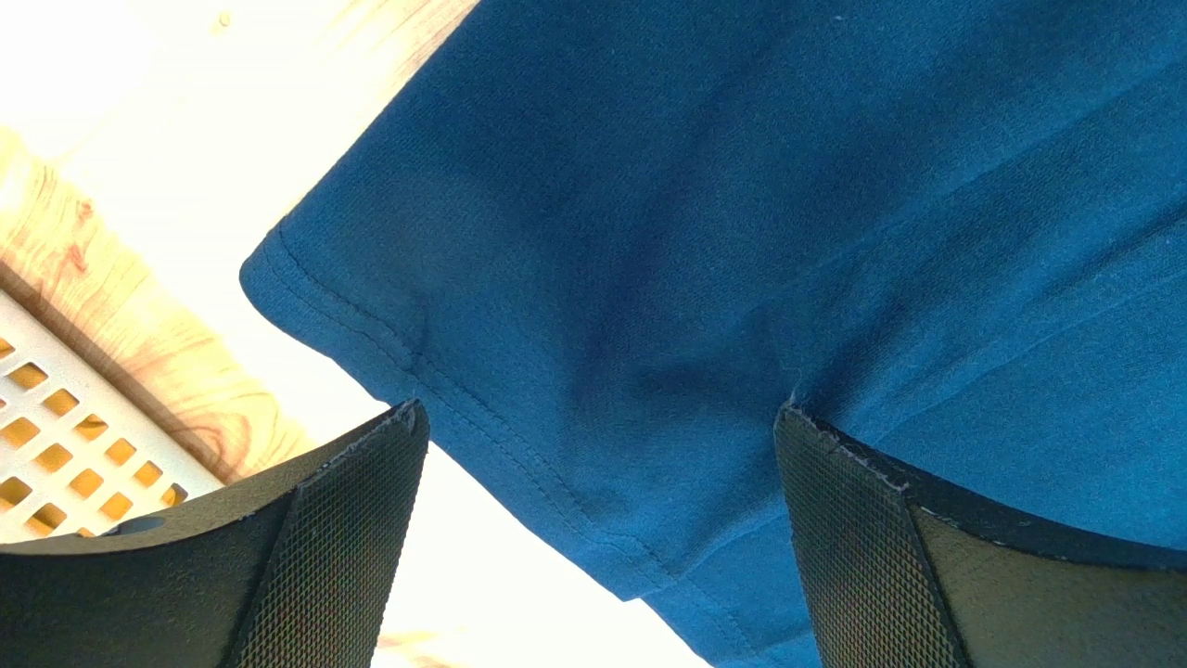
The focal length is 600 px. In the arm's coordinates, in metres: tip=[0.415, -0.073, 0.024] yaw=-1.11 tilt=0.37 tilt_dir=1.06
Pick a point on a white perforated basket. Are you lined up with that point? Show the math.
White perforated basket: at (96, 469)
Where the gripper would land: (603, 404)
Error right in the image: about -0.145 m
Error up in the image: about -0.029 m
Image right, in the arm's axes = (cos(yaw), sin(yaw)) = (cos(-1.11), sin(-1.11)) = (0.445, -0.896)
Image up, in the arm's axes = (-sin(yaw), cos(yaw)) = (0.896, 0.445)
Move = error right * image right + error up * image up = -0.145 * (0.445, -0.896) + (-0.029) * (0.896, 0.445) = (-0.091, 0.117) m
Goal = tip + move = (0.415, -0.073) + (-0.091, 0.117) = (0.324, 0.044) m
Length of the move = sqrt((-0.091)^2 + 0.117^2) = 0.148 m
Lined up (within 0.02 m)? 0.148 >= 0.02, so no
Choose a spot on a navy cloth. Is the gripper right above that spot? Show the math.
Navy cloth: at (690, 210)
Where the gripper would land: (603, 404)
Error right in the image: about 0.017 m
Error up in the image: about 0.053 m
Image right, in the arm's axes = (cos(yaw), sin(yaw)) = (cos(-1.11), sin(-1.11)) = (0.445, -0.896)
Image up, in the arm's axes = (-sin(yaw), cos(yaw)) = (0.896, 0.445)
Move = error right * image right + error up * image up = 0.017 * (0.445, -0.896) + 0.053 * (0.896, 0.445) = (0.055, 0.008) m
Goal = tip + move = (0.415, -0.073) + (0.055, 0.008) = (0.470, -0.065) m
Length of the move = sqrt(0.055^2 + 0.008^2) = 0.056 m
Lined up (within 0.02 m)? 0.056 >= 0.02, so no
